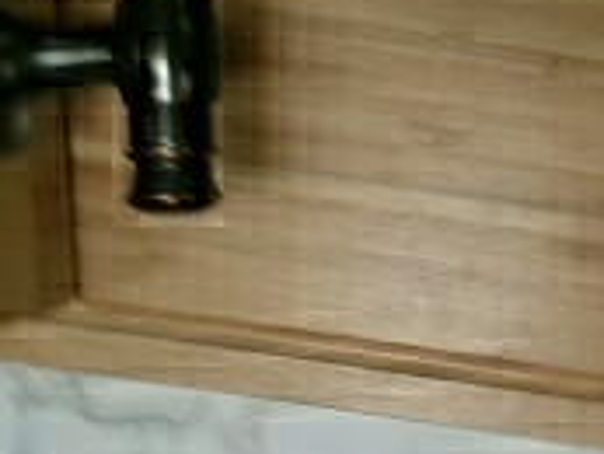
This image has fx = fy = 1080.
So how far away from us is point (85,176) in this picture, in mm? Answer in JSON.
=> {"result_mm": 365}
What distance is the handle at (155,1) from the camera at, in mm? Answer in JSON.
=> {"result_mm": 285}
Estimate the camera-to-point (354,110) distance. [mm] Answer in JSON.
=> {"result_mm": 351}
